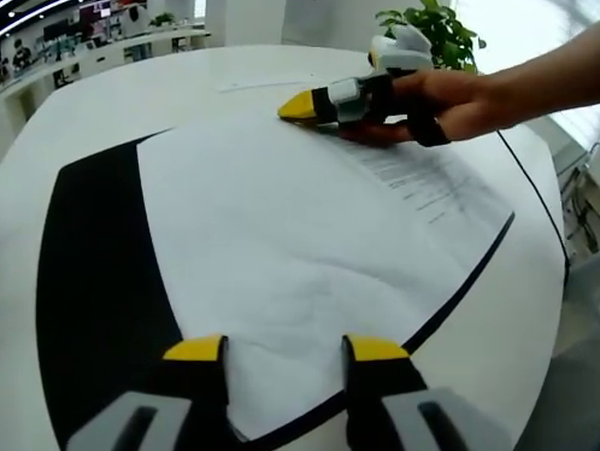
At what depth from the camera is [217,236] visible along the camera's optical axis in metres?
0.167

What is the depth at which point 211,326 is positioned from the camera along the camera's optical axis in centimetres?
12.4

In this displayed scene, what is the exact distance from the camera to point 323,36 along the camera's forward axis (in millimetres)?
2486

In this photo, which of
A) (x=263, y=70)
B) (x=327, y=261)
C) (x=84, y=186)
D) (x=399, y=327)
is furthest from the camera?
(x=263, y=70)

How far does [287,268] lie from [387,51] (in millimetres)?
241

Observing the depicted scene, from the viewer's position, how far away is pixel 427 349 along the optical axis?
132mm

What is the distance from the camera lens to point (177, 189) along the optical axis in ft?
0.639

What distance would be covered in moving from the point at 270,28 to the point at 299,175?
303.6 centimetres

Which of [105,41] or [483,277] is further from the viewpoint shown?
[105,41]

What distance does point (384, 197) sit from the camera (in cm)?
21.4

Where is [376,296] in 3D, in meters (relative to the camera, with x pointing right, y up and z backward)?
(0.048, -0.043, -0.148)

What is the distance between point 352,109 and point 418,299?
0.192 metres

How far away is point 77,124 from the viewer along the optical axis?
0.908ft

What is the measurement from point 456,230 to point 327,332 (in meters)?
0.151

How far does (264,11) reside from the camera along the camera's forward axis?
6.702 feet

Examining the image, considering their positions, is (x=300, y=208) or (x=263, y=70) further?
(x=263, y=70)

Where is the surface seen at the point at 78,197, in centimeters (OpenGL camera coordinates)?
(-21.0, 2.6, -17.3)

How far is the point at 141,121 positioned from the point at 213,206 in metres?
0.227

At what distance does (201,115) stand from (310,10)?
10.811 ft

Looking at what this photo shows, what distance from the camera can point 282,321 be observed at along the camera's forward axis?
13.2 centimetres

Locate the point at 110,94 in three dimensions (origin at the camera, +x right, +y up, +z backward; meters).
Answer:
(-0.401, 0.281, -0.376)

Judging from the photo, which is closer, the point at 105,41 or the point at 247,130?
the point at 247,130

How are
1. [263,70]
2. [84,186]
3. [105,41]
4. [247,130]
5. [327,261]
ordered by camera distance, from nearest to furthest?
[327,261]
[84,186]
[247,130]
[263,70]
[105,41]
